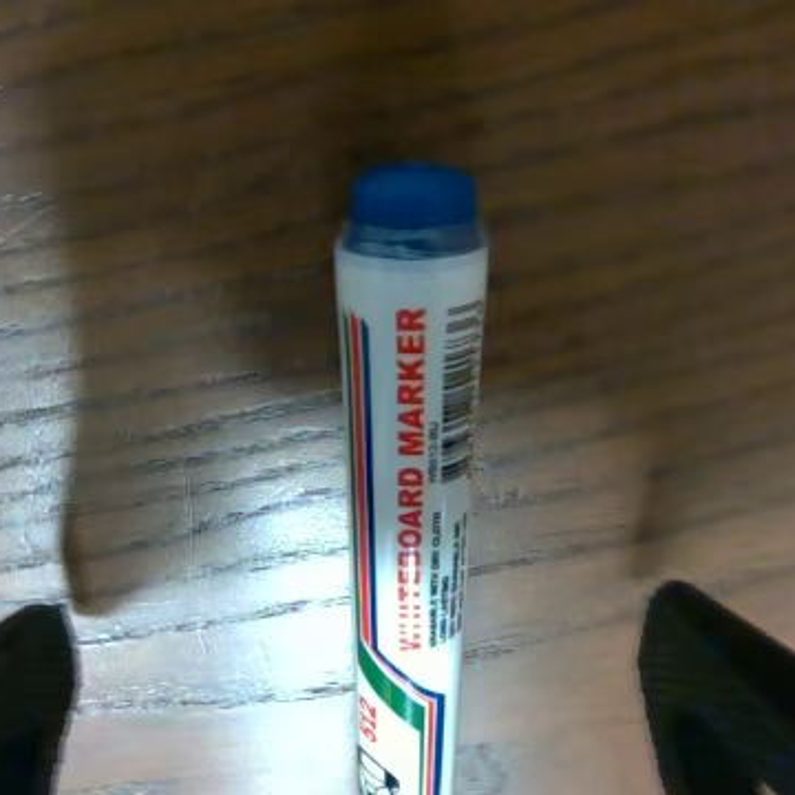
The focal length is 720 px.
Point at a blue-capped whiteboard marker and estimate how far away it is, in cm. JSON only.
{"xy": [414, 257], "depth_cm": 6.9}
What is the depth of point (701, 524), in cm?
10.2
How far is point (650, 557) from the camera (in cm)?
10.4
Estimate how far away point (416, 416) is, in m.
0.076
